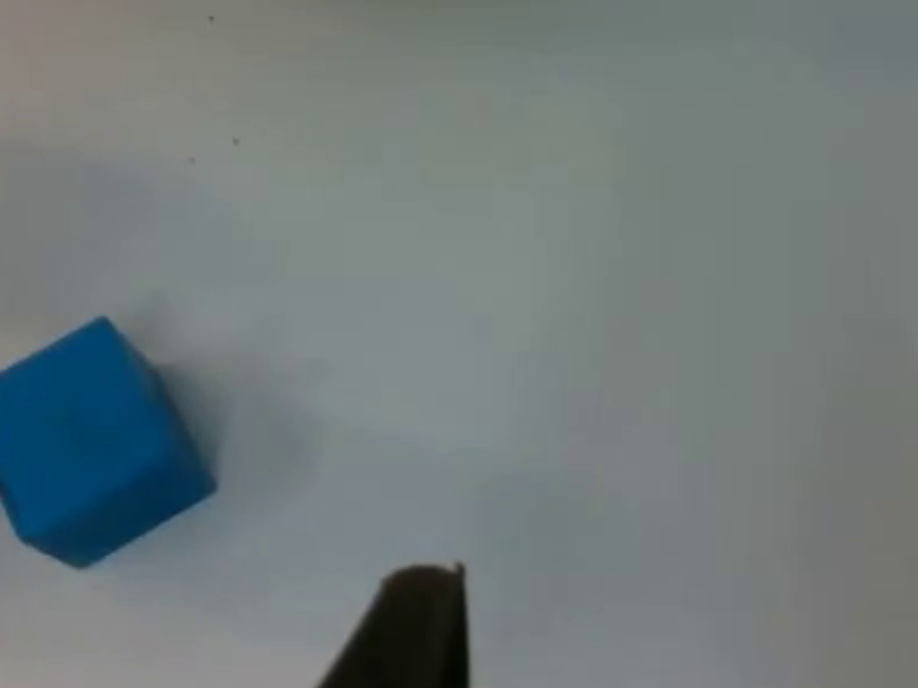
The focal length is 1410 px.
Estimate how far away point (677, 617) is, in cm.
43.2
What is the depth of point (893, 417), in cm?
44.9
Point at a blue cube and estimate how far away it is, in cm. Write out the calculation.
Location: (94, 461)
Edges: (32, 357), (133, 538)
Apparent size = sqrt((133 - 32)^2 + (538 - 357)^2) = 207 px
Physical size ≈ 6.5 cm
Depth = focal length * physical size / apparent size = 1410 * 6.5 / 207 = 44.3 cm
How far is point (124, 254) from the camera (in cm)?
48.9
